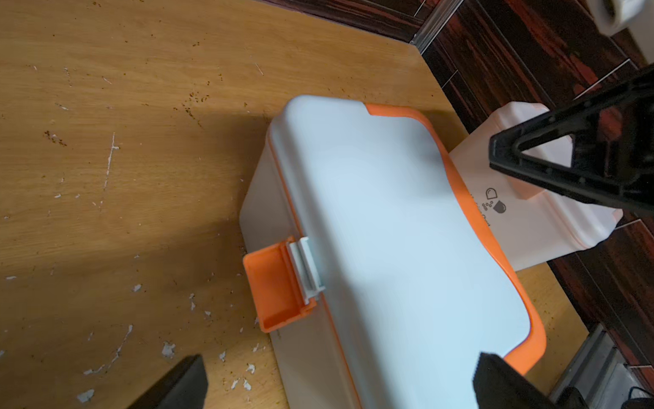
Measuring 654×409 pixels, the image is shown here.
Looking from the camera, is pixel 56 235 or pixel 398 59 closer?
pixel 56 235

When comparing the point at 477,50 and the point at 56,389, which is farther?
the point at 477,50

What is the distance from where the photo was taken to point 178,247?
26.0 cm

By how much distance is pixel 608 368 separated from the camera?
474 mm

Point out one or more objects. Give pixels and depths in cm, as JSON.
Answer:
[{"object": "latch", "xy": [275, 288], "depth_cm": 14.7}]

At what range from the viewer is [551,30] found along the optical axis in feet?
1.754

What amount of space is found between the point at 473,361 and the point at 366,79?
49.9 centimetres

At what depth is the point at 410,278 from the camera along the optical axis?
0.156m

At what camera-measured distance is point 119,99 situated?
300 millimetres

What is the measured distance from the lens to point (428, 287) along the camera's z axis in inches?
6.32

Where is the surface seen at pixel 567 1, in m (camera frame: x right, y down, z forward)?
(0.440, -0.347, 0.511)

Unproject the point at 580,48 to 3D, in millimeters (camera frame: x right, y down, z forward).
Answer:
(457, -264, 502)

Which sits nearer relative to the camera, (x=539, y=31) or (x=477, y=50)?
(x=539, y=31)

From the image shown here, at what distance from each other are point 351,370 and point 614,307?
2.112 ft

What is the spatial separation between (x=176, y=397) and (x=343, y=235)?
0.319 ft

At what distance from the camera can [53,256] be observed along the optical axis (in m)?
0.218

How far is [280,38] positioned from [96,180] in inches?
13.64

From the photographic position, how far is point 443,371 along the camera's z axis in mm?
139
